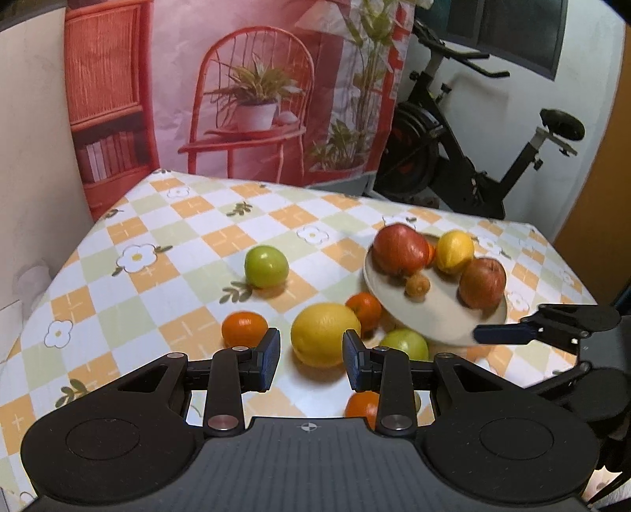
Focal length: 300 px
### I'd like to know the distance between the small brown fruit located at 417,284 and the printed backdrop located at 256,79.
about 0.736 m

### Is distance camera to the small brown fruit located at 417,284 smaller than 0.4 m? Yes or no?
yes

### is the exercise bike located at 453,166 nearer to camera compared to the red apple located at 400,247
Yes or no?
no

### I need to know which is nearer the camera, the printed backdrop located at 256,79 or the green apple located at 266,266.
the green apple

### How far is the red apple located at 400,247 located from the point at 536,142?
about 1.047 m

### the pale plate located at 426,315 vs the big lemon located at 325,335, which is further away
the pale plate

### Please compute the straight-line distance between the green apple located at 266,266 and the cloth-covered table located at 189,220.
about 0.178 m

